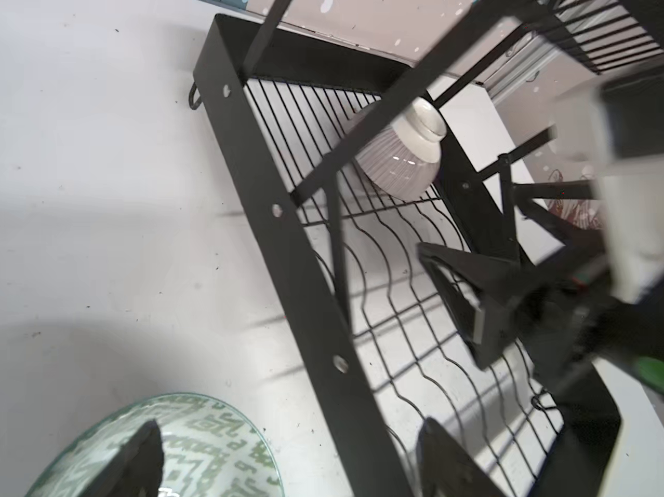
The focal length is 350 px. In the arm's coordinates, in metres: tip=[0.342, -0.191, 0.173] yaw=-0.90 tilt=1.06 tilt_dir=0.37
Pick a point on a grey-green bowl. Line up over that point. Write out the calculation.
Grey-green bowl: at (218, 468)
Spot straight below the gripper: (179, 445)
Offset right in the image ≈ 0.023 m
Offset up in the image ≈ -0.011 m
Image right, in the arm's axes = (cos(yaw), sin(yaw)) = (cos(-0.90), sin(-0.90)) = (0.622, -0.783)
Image up, in the arm's axes = (-sin(yaw), cos(yaw)) = (0.783, 0.622)
Move = offset right × image right + offset up × image up = 0.023 × (0.622, -0.783) + (-0.011) × (0.783, 0.622) = (0.006, -0.025) m
Target = tip + move = (0.342, -0.191) + (0.006, -0.025) = (0.348, -0.216) m
Length of the move = √(0.006² + (-0.025)²) = 0.026 m
Lined up before moving (within 0.02 m)? 0.026 ≥ 0.02, so no
